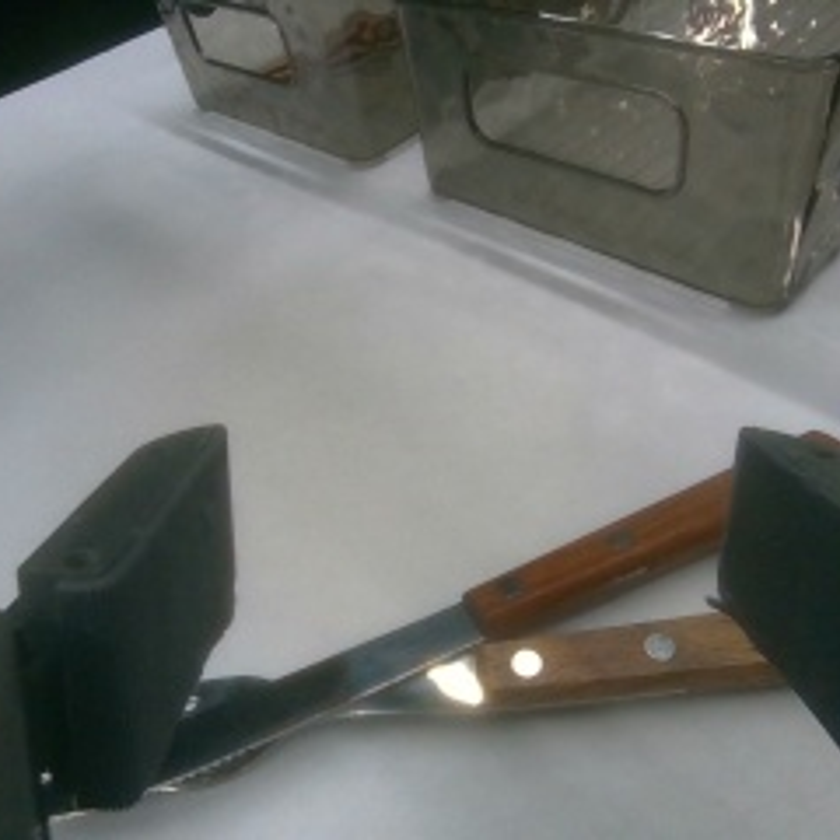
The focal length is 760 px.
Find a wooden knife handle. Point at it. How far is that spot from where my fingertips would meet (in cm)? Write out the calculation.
Where the fingertips would meet: pixel (468, 464), depth ≈ 11.2 cm
Wooden knife handle: pixel (670, 533), depth ≈ 16.9 cm
Ahead = object depth - fingertip depth = 16.9 - 11.2 = 5.7 cm
Right of the fingertips ≈ 4.9 cm
Down from the fingertips ≈ 1.9 cm
Straight-line distance = √(ahead² + right² + down²) = √(5.7² + 4.9² + 1.9²) = 7.8 cm
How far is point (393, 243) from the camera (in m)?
0.292
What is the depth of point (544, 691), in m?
0.151
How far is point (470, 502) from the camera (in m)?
0.201
